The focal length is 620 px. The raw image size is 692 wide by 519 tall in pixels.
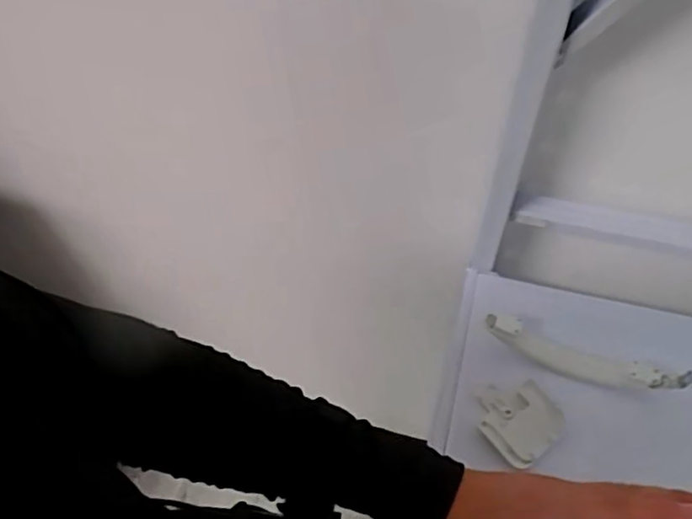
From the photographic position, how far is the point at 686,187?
603 millimetres

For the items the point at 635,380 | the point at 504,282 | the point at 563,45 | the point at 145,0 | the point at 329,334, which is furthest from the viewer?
the point at 329,334

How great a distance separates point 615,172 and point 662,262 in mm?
176

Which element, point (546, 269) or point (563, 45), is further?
point (546, 269)

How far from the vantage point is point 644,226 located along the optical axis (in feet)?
2.03

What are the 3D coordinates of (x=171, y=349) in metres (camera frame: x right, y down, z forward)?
(-0.128, 0.066, 0.457)

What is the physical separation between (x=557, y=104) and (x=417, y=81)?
0.19 meters

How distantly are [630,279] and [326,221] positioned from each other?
38.0cm

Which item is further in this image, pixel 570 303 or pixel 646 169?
pixel 570 303

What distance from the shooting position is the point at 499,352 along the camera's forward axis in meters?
0.66

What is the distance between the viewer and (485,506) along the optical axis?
15.86 inches

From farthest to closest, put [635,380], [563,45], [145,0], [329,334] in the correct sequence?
[329,334]
[635,380]
[563,45]
[145,0]

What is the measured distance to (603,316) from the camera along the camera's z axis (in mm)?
711

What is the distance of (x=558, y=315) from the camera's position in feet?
2.32

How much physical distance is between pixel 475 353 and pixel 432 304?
0.656ft

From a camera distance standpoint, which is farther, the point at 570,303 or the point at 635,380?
the point at 570,303

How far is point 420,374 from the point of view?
36.34 inches

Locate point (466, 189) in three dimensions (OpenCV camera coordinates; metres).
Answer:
(0.113, -0.065, 0.583)

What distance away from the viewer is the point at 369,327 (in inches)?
36.02

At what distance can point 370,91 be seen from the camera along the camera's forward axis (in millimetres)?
434

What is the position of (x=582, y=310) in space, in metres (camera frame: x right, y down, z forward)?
(0.271, 0.058, 0.713)

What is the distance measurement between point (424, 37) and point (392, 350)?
0.61 meters

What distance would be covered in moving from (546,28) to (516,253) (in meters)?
0.39
